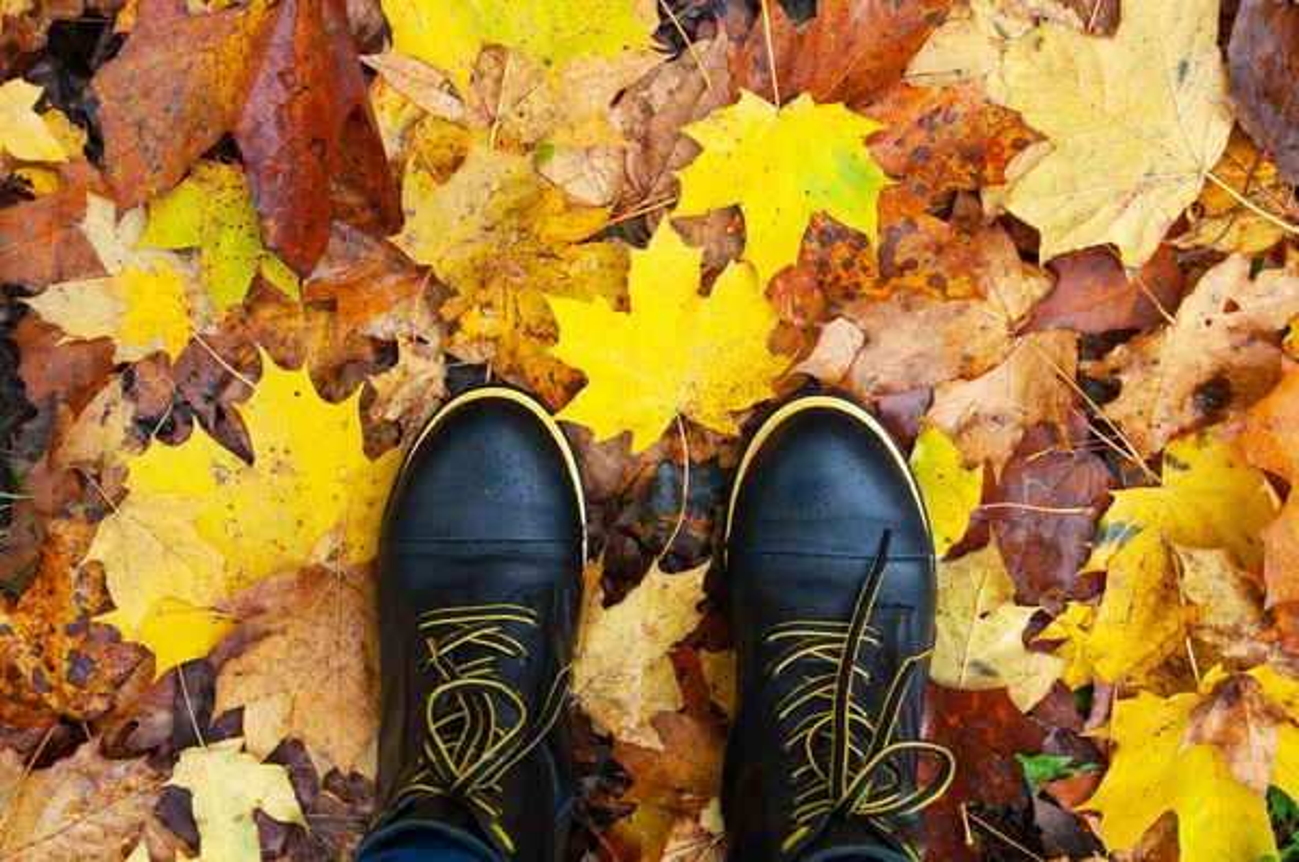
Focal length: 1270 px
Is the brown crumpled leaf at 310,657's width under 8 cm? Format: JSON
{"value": false}
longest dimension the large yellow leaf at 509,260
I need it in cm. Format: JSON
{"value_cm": 13.4}
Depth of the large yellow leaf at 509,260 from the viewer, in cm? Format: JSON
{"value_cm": 62.1}
